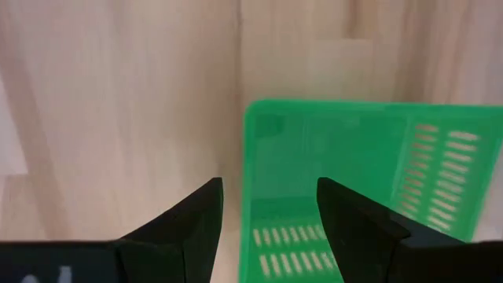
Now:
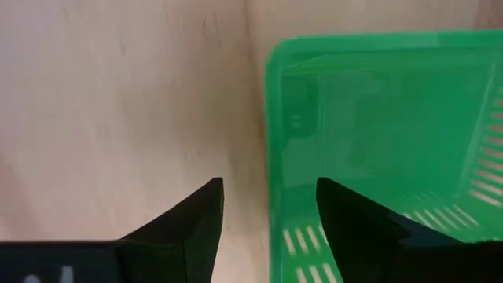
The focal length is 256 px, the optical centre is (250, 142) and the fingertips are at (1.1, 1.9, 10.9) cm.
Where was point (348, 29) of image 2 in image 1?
[307, 86]
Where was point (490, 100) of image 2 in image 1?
[409, 142]
